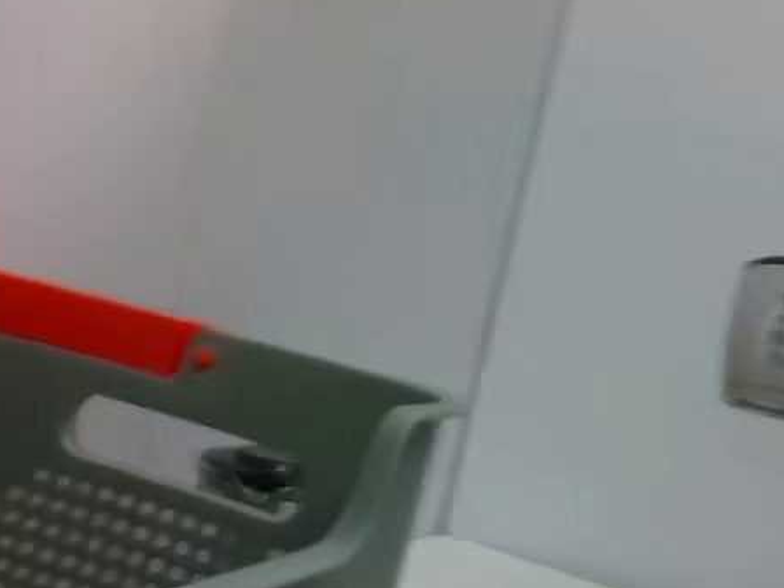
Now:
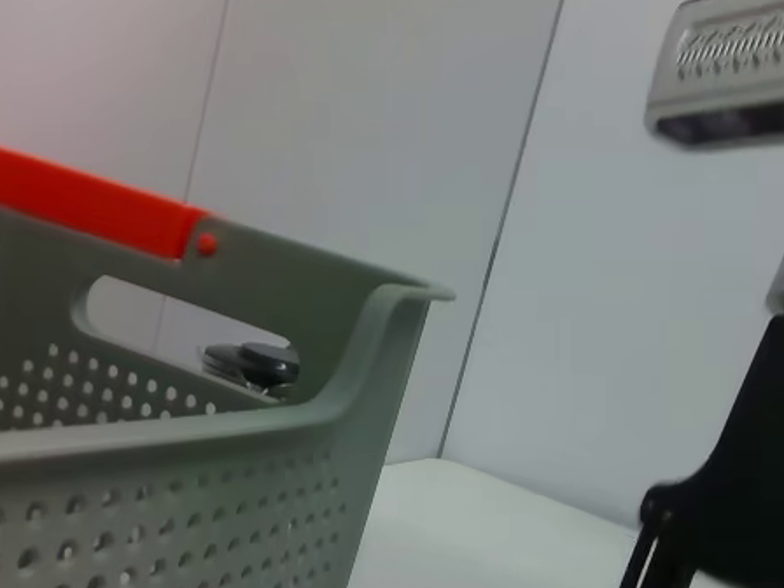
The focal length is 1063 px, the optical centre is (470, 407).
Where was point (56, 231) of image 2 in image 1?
[43, 350]
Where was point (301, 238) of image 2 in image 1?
[295, 329]
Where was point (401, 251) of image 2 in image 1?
[397, 332]
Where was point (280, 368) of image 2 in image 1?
[281, 470]
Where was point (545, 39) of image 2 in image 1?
[531, 113]
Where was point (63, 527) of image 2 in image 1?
out of view
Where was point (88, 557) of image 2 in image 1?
out of view
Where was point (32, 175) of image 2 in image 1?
[16, 293]
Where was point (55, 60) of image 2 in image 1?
[37, 170]
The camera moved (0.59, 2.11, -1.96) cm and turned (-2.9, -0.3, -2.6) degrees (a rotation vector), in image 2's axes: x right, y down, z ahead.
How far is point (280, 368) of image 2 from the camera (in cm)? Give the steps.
Same point in image 1: (281, 470)
Lens distortion: small
Corrected for the turn = (281, 470) rotated by (2.9, 0.3, 2.6) degrees = (286, 408)
Disparity in y = 408 − 368 = 40 px
Pixels from centre = 408 − 407 = 1 px
Depth = (focal length × move down − pixels from centre × move ahead) / disparity = (1063 × 2.11 − 1 × (-1.96)) / 40 = (2242.93 − (-1.96)) / 40 = 2244.89 / 40 = 56.1 cm
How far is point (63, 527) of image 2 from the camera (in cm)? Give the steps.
Same point in image 1: out of view, so can't triangulate
Depth ≈ 22.1 cm
